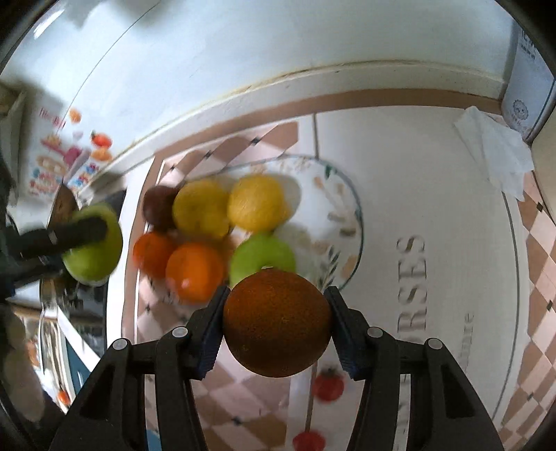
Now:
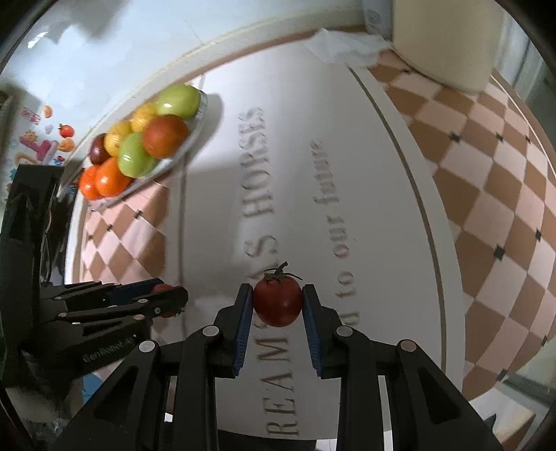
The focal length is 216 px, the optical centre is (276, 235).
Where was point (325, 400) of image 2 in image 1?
out of view
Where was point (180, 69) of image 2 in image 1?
[275, 94]
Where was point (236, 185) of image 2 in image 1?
hidden
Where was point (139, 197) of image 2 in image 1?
hidden
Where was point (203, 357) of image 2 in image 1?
on the gripper
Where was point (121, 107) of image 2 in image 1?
[180, 126]
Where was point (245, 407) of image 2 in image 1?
out of view
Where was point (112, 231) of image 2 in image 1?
hidden
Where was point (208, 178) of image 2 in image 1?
hidden
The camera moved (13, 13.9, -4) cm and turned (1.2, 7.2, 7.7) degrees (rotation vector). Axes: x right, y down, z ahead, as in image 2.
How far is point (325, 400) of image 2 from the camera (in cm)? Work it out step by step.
In image 1: out of view, so can't triangulate
Depth by eye ≈ 12.7 cm
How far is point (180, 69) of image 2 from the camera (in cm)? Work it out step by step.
In image 1: (275, 94)
Lens distortion: too large to triangulate
Depth by eye ≈ 29.5 cm
